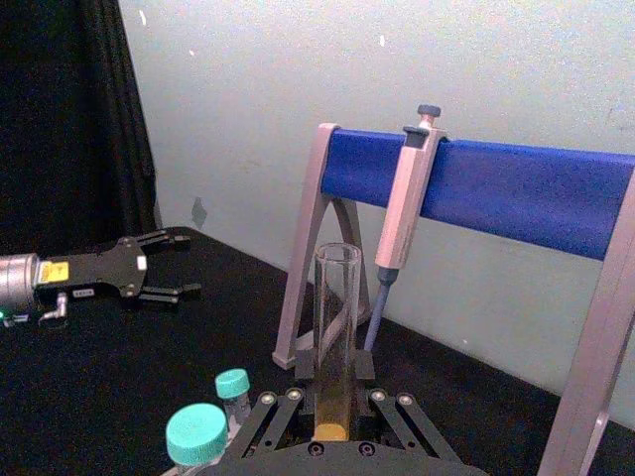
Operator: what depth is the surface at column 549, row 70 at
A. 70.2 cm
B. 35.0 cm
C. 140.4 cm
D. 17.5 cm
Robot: B
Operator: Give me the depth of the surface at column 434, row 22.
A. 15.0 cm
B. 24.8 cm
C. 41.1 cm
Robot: C
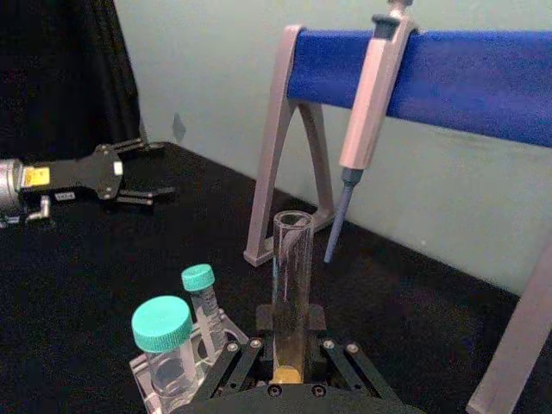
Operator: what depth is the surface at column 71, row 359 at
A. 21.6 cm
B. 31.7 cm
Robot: B
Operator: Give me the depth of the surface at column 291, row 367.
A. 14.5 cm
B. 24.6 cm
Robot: A
